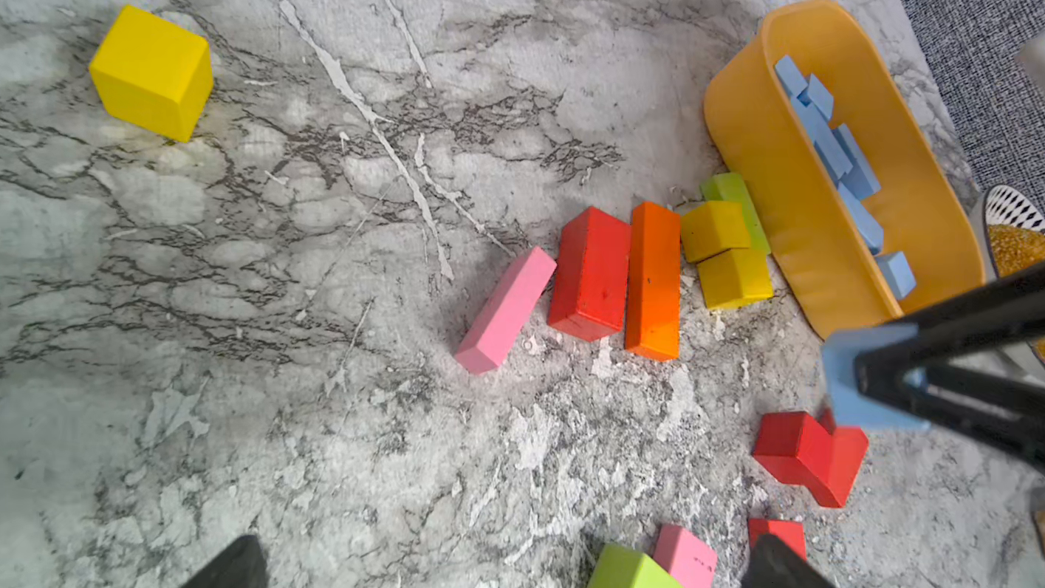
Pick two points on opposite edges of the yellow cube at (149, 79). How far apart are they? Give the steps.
Physical span ~ 3.9 cm
Edge pixels: (130, 122), (174, 24)
Apparent span = sqrt((174 - 130)**2 + (122 - 24)**2) = 107 px
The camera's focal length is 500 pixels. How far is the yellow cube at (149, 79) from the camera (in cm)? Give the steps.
Distance from the camera = focal length * physical span / apparent span = 500 * 3.9 / 107 = 18.2 cm
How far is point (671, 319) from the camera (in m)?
0.283
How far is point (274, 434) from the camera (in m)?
0.193
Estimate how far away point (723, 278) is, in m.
0.306
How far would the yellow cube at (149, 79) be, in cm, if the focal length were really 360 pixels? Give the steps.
Distance from the camera = focal length * physical span / apparent span = 360 * 3.9 / 107 = 13.1 cm
